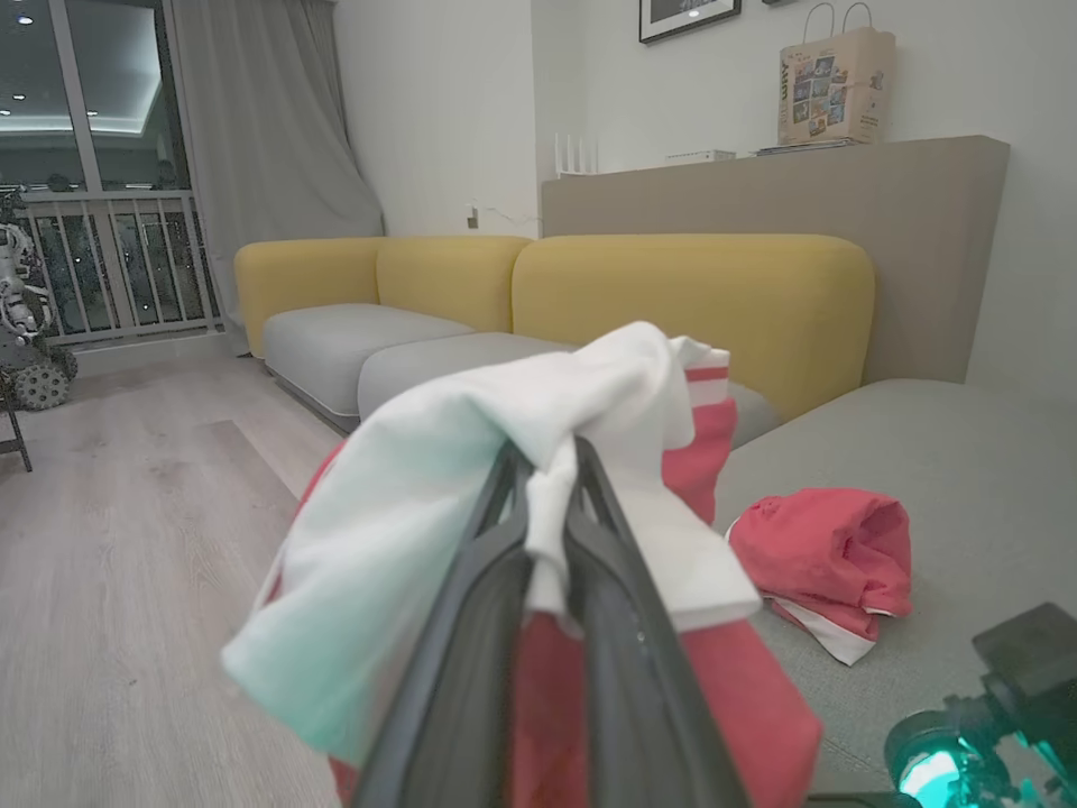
From the image, the width of the garment at (817, 540) is estimated at 147 millimeters.
Measured from the camera, the garment at (817, 540) is 486 millimeters away.
